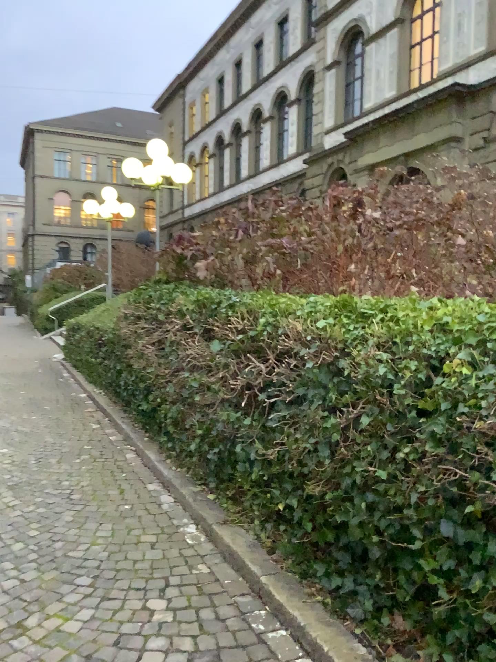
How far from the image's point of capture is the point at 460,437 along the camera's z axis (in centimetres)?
191

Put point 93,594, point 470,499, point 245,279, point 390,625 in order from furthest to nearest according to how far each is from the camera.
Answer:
point 245,279 > point 93,594 > point 390,625 > point 470,499

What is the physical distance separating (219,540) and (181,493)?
0.79 m

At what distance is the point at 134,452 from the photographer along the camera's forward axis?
195 inches

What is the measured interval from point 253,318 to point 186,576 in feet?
5.31

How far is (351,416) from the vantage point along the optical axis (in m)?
2.45

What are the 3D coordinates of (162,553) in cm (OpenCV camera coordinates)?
(-48, 130, 311)

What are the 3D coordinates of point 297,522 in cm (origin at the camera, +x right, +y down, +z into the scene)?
(26, 104, 286)

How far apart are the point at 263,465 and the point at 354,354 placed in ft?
3.54

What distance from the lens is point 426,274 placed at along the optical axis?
414 centimetres

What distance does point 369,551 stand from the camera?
2.30 m

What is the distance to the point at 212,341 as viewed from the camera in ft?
12.6

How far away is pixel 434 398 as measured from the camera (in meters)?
2.04

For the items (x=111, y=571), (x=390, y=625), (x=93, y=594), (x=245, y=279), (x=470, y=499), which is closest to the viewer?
(x=470, y=499)

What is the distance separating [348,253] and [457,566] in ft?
9.45

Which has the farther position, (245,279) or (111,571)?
(245,279)

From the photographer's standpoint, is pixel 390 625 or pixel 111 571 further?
pixel 111 571

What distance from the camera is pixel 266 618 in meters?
2.45

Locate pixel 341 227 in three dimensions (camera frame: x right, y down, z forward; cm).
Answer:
(80, -81, 462)

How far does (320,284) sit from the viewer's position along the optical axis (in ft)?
14.2

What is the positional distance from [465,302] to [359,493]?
949mm

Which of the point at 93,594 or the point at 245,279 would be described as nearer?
the point at 93,594

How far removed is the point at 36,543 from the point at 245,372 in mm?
1592
